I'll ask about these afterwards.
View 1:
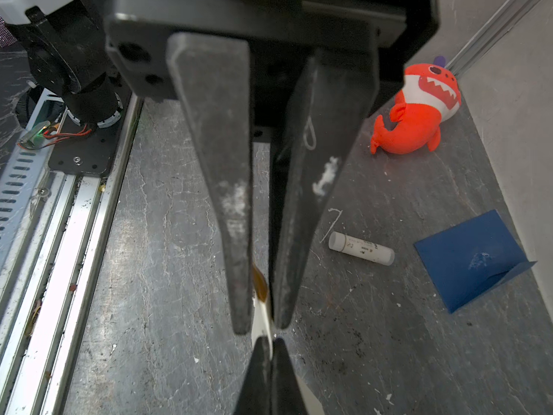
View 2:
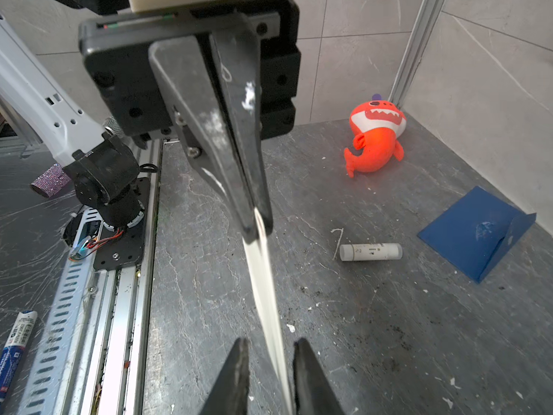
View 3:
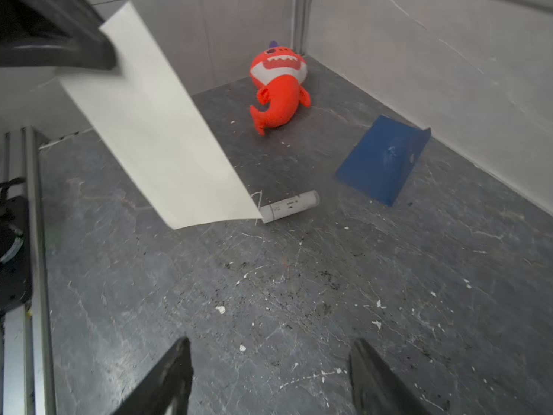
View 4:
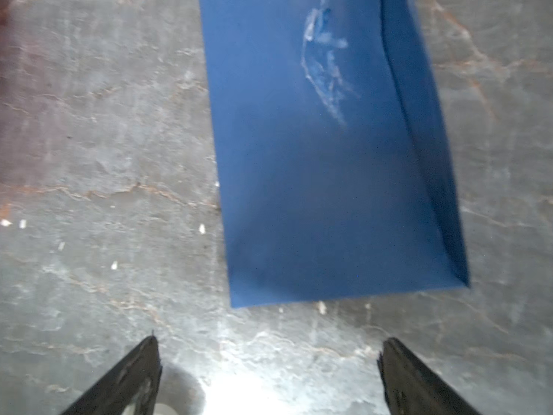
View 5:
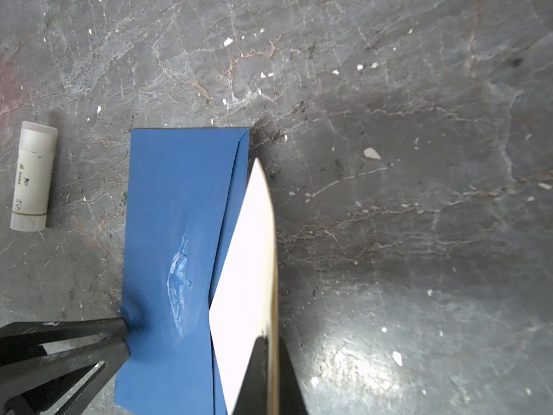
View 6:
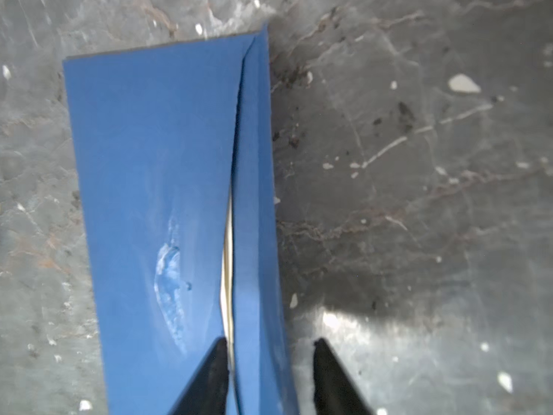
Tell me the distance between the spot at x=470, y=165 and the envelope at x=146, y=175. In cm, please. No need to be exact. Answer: 14 cm
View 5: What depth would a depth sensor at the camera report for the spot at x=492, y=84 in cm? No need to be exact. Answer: 12 cm
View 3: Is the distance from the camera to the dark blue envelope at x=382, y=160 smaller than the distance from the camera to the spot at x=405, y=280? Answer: Nope
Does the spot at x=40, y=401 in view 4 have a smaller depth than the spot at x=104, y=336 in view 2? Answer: Yep
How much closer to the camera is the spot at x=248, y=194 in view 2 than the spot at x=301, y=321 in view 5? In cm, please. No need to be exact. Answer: 6 cm
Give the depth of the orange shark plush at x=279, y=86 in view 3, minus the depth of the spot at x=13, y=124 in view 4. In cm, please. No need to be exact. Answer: 35 cm
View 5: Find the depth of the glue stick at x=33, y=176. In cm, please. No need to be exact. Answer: 23 cm
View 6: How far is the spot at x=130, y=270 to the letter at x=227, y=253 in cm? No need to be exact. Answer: 6 cm
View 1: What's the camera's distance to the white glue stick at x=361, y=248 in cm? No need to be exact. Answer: 37 cm
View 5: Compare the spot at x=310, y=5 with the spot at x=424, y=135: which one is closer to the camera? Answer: The spot at x=424, y=135
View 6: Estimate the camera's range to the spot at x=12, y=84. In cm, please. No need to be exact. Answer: 15 cm
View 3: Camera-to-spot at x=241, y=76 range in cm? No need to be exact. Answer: 75 cm
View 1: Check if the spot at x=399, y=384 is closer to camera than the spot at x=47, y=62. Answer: Nope
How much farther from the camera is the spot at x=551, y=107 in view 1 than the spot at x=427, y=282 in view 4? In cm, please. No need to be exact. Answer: 37 cm
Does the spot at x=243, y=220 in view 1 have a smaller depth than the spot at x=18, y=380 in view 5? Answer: Yep
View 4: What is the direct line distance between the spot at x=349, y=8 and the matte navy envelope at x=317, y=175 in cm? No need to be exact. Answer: 8 cm
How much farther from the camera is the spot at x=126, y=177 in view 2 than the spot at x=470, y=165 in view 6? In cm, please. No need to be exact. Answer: 29 cm
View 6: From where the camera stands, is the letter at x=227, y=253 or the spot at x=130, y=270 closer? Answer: The letter at x=227, y=253
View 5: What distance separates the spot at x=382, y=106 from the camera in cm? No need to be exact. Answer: 14 cm
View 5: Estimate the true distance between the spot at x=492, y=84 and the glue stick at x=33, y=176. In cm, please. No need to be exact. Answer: 35 cm
